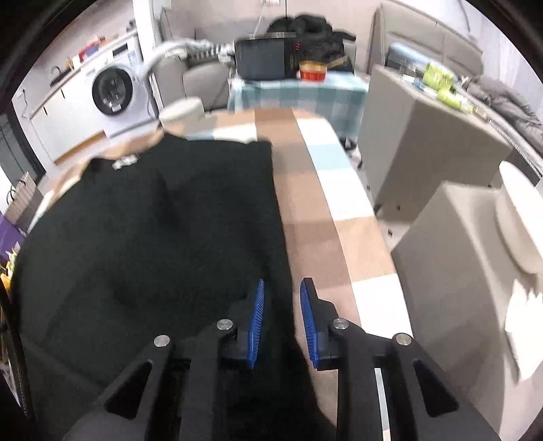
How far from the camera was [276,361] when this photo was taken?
12.6 centimetres

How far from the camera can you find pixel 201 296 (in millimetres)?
146

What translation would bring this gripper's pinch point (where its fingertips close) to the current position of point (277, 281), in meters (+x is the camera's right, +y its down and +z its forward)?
(-0.003, -0.001, 0.027)

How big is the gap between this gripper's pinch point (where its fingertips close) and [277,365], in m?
0.055

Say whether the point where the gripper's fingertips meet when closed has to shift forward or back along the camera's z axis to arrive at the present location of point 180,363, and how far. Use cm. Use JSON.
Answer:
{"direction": "back", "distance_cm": 7.0}

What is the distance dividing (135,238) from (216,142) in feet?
0.550

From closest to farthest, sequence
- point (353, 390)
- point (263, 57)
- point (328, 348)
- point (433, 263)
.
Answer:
point (353, 390)
point (328, 348)
point (433, 263)
point (263, 57)

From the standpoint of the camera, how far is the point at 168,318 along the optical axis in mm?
138

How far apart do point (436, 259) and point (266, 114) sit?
33.6 cm

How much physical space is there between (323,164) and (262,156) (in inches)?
2.94

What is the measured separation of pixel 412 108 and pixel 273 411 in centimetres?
56.0

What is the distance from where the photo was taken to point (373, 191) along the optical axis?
0.636 metres

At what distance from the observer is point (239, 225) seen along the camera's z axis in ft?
0.585

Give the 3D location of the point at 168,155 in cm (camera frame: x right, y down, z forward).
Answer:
(-15.9, -11.4, 25.1)

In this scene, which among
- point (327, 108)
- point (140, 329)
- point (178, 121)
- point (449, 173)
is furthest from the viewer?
point (178, 121)

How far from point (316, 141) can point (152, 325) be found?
0.289 meters

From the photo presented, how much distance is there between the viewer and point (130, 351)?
0.117 meters

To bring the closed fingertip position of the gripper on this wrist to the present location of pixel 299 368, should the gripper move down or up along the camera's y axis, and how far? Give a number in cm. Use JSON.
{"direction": "down", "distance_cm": 5.8}

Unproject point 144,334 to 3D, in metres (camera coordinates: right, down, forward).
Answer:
(-0.110, 0.081, 0.128)

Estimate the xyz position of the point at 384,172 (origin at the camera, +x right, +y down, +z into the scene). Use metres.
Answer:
(0.309, -0.184, 0.539)

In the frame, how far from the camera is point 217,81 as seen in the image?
40.97 inches

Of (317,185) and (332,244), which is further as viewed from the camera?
(317,185)

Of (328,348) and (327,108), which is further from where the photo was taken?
(327,108)

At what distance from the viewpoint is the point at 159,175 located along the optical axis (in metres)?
0.218

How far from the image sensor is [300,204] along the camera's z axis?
207 millimetres

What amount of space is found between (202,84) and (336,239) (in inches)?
56.43

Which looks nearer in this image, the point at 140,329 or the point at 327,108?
the point at 140,329
